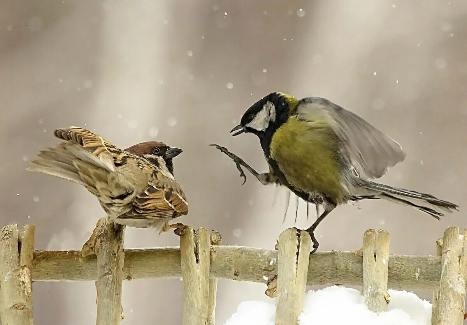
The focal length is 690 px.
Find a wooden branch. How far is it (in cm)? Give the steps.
Pixel: (239, 268)
Edge pixels: (35, 262), (438, 271)
Size in pixels = √((438 - 35)² + (271 - 262)²) = 403 px
Actual size ≈ 24.5 cm
Depth = focal length · actual size / size in pixels = 690 · 24.5 / 403 = 41.9 cm
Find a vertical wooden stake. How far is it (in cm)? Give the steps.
Pixel: (376, 270)
Edge pixels: (374, 230), (376, 312)
Size in pixels = √((376 - 374)² + (312 - 230)²) = 82 px
Actual size ≈ 4.8 cm
Depth = focal length · actual size / size in pixels = 690 · 4.8 / 82 = 40.4 cm
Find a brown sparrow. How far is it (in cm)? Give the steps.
Pixel: (118, 177)
Edge pixels: (43, 150), (187, 207)
Size in pixels = √((187 - 43)² + (207 - 150)²) = 155 px
Actual size ≈ 8.8 cm
Depth = focal length · actual size / size in pixels = 690 · 8.8 / 155 = 39.2 cm
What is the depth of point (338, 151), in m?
0.426
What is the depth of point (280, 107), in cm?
43.9
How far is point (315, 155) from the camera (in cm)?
42.4
